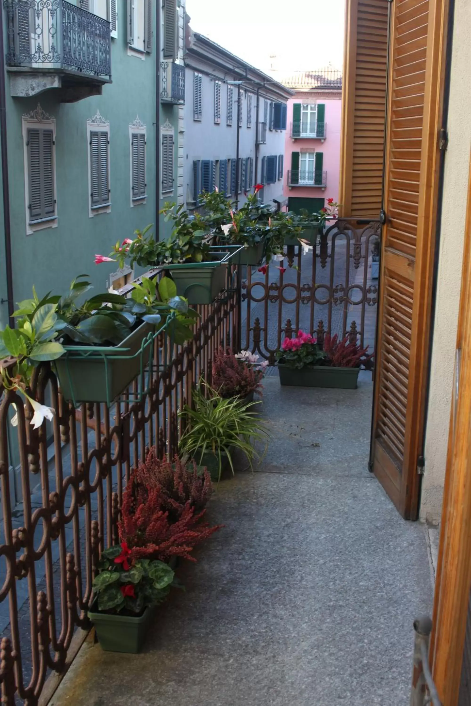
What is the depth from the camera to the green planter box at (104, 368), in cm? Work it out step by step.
Opposite edges: (57, 378), (150, 351)
True size parallel to the image plane ~ 29.3 cm
Size in the image = sqrt((150 - 57)**2 + (378 - 351)**2) = 97 px
Focal length ~ 830 px
Depth = focal length * true size / size in the image = 830 * 29.3 / 97 = 250.7 cm
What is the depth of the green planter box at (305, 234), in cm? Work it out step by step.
Opposite edges: (285, 237), (318, 237)
True size parallel to the image plane ~ 28.3 cm
Size in the image = 318 - 285 = 33 px
Depth = focal length * true size / size in the image = 830 * 28.3 / 33 = 711.8 cm
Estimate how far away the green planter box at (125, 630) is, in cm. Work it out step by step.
Opposite edges: (88, 613), (153, 613)
True size parallel to the image plane ~ 23.4 cm
Size in the image = 153 - 88 = 65 px
Depth = focal length * true size / size in the image = 830 * 23.4 / 65 = 298.8 cm
